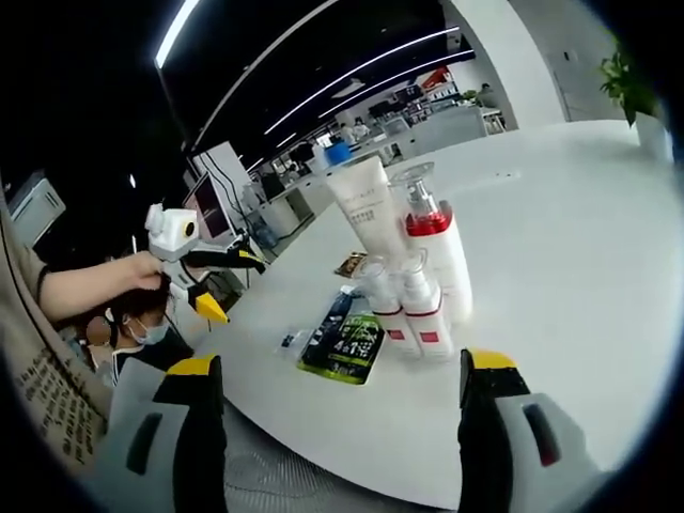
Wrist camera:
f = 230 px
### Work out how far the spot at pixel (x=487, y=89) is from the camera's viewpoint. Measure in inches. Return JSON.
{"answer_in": 87.1}

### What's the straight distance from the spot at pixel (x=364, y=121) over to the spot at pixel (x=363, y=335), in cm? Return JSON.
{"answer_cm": 494.9}

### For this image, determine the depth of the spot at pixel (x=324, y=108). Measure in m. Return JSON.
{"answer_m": 4.132}

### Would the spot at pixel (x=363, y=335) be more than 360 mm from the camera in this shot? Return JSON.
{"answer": false}

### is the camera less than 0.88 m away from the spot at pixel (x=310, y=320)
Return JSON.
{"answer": true}

